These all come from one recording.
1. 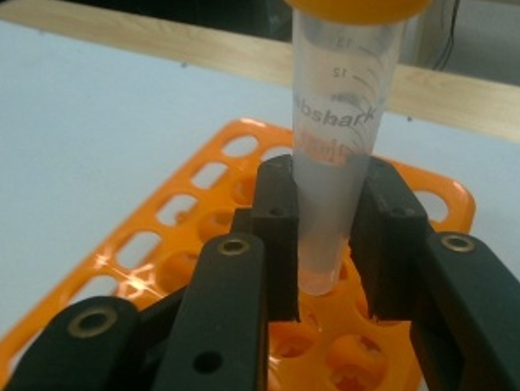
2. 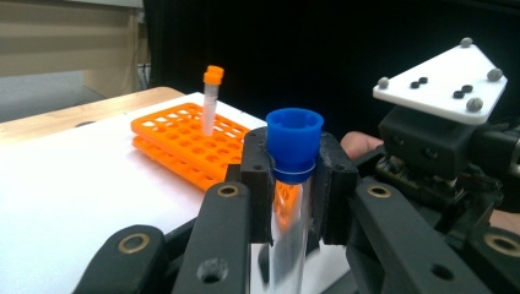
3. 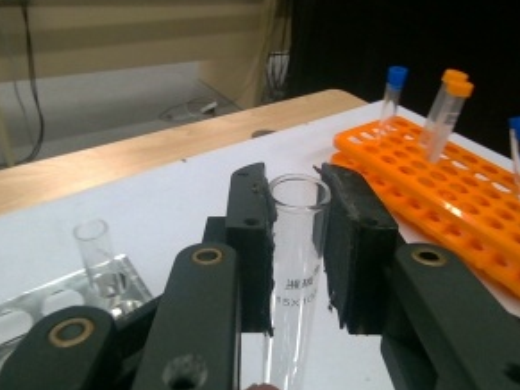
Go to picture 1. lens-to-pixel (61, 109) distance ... 31.8 centimeters
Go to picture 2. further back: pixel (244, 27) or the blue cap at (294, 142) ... Pixel (244, 27)
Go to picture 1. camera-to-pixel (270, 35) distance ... 158.5 centimeters
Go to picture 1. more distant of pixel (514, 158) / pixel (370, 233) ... Pixel (514, 158)
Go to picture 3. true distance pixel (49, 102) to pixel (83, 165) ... 174.3 centimeters
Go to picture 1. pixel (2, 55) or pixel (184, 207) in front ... Pixel (184, 207)
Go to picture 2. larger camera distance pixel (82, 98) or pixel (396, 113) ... Pixel (82, 98)
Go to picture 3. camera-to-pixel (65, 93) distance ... 200.7 centimeters
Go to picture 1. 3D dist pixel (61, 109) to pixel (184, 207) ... 21.0 centimeters
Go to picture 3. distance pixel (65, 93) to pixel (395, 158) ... 204.2 centimeters
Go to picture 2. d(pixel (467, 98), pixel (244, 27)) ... 116.4 centimeters
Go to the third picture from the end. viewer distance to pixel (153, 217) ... 16.0 centimeters
